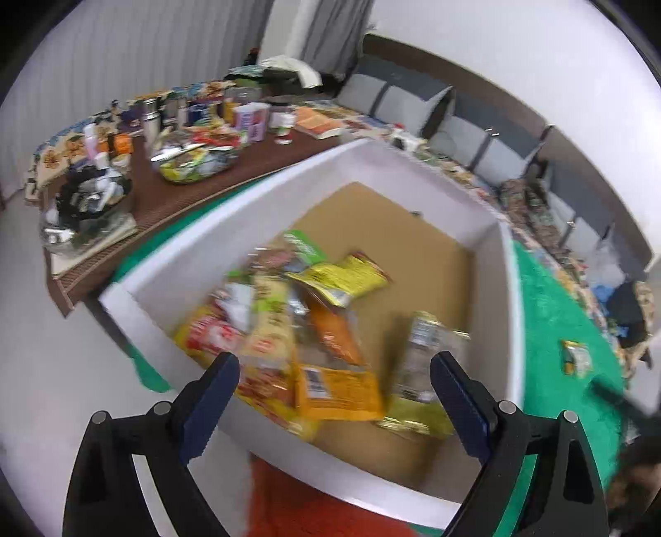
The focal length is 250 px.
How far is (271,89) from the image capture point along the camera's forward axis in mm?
1087

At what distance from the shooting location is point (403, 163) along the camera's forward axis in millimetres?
429

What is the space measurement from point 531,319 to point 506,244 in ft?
0.654

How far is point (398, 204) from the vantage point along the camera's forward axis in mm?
479

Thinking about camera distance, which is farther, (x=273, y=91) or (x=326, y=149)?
(x=273, y=91)

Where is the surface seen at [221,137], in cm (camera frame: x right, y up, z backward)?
(-26.3, 34.2, -48.2)

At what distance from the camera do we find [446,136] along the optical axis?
1112 mm

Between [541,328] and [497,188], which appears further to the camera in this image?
[497,188]

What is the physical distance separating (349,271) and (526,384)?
1.118ft

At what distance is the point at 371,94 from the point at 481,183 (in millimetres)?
788

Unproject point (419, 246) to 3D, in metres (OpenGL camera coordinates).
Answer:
(0.145, 0.063, -0.411)

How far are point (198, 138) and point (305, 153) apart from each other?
34.0 cm

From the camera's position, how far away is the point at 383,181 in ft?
1.537

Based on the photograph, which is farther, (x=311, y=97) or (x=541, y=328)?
(x=311, y=97)

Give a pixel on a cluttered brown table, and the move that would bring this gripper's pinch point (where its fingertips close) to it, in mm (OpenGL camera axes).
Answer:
[174,194], offset (-341, 224, -312)

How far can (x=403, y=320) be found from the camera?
0.304 m

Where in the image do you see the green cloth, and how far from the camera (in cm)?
(550, 331), 40.2 cm

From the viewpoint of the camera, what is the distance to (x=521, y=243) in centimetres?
80.9

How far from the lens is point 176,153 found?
0.431 meters
